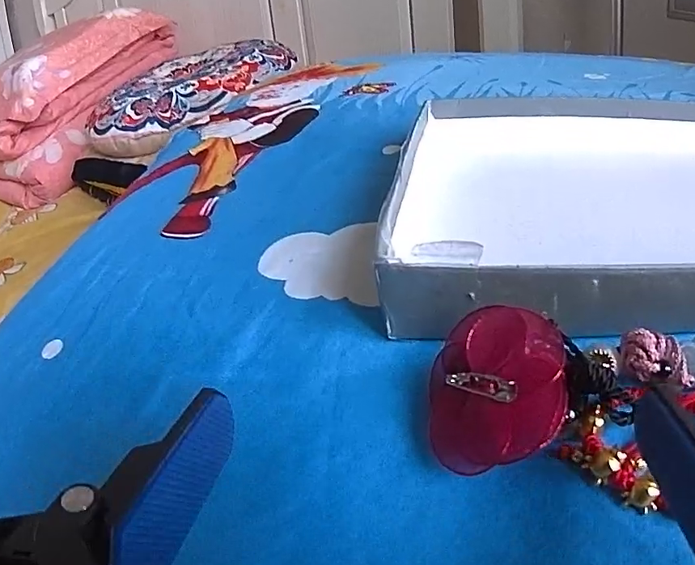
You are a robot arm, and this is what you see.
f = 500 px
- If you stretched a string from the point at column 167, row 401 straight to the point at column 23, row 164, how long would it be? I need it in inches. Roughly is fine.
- 36 in.
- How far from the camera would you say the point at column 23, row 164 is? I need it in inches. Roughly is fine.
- 33 in.
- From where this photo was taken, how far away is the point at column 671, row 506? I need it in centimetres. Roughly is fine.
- 8 cm.
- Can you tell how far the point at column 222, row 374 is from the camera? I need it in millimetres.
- 177 mm.
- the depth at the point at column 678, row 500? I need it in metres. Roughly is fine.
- 0.07 m.
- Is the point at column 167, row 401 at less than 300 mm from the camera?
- Yes.
